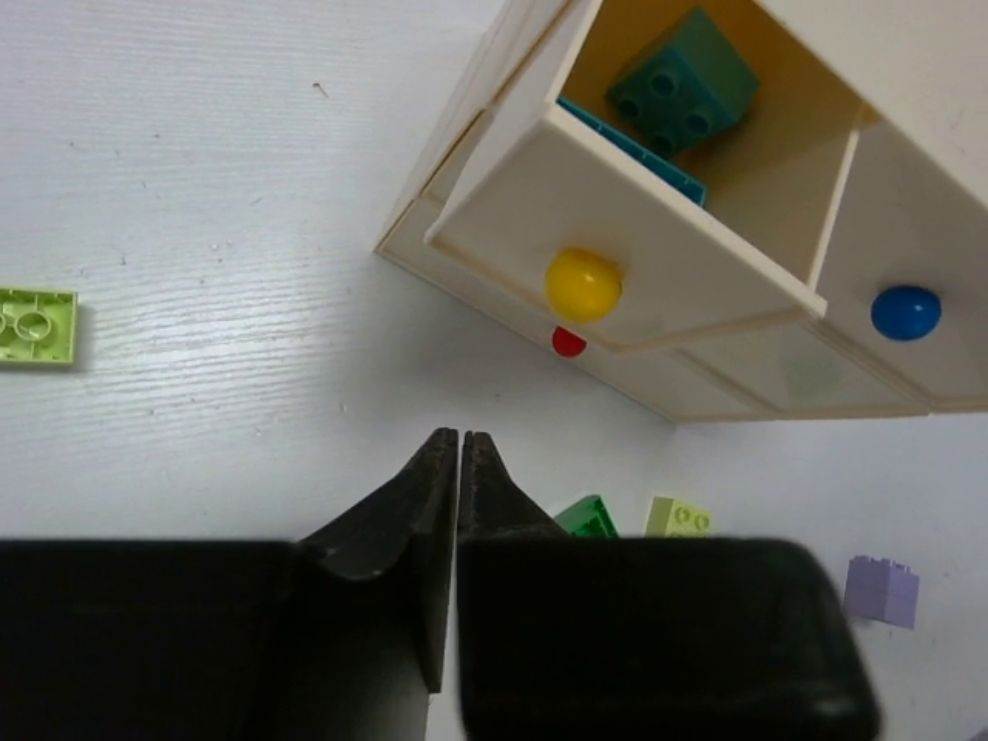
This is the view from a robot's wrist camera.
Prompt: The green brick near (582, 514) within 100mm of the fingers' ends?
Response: yep

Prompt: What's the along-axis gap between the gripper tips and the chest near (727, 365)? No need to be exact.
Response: 11cm in the pointing direction.

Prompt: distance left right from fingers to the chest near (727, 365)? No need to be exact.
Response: Close to 12cm right.

